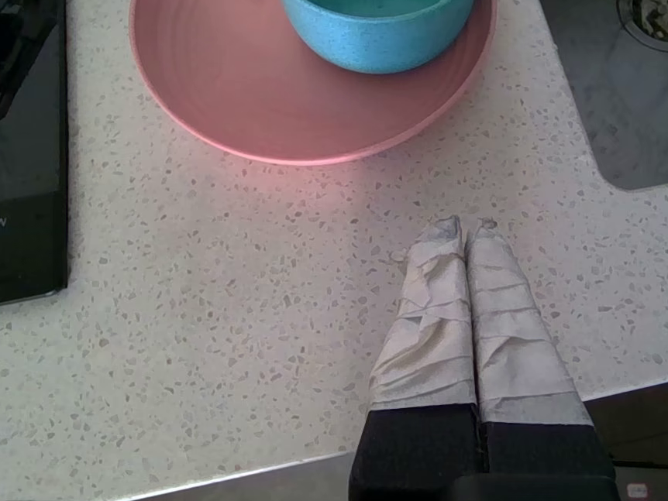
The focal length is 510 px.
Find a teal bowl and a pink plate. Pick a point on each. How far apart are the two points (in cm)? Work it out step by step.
Teal bowl: at (378, 29), depth ≈ 25.4 cm
Pink plate: at (237, 74), depth ≈ 29.2 cm
Offset across the image ≈ 8.5 cm
Depth offset = 29.2 - 25.4 = 3.8 cm
Straight-line distance = √(offset across the image² + depth offset²) = √(8.5² + 3.8²) = 9.3 cm
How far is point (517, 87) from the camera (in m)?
0.305
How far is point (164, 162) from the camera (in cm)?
28.7
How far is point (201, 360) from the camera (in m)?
0.255
